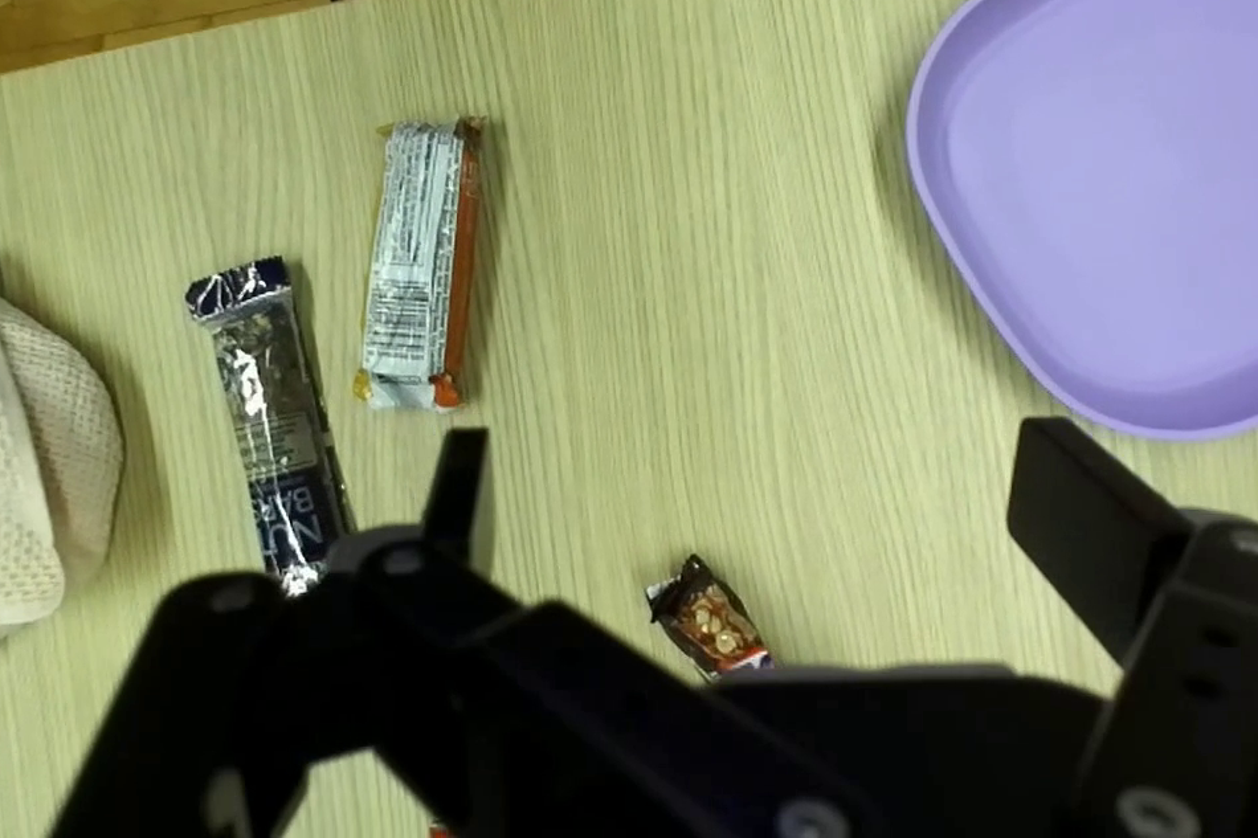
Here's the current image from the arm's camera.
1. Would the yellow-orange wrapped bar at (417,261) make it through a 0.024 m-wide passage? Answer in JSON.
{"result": false}
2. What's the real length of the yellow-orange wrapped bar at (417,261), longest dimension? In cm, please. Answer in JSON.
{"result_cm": 12}
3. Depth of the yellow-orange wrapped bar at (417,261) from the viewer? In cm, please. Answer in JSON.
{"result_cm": 39}
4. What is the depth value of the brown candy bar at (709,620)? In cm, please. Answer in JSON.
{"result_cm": 38}
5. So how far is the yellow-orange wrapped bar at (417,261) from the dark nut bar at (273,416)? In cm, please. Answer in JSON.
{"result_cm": 9}
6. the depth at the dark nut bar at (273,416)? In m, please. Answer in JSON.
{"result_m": 0.41}
